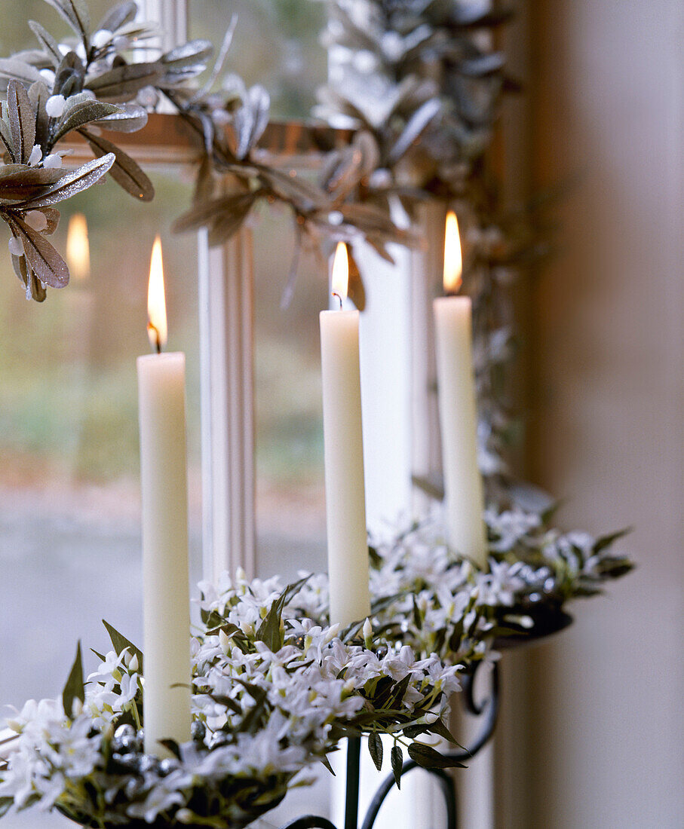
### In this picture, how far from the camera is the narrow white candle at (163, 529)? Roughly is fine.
52 centimeters

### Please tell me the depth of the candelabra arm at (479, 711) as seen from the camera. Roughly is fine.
73 centimeters

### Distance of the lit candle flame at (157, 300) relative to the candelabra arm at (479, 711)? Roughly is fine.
35 centimeters

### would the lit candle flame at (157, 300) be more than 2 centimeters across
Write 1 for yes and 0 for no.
0

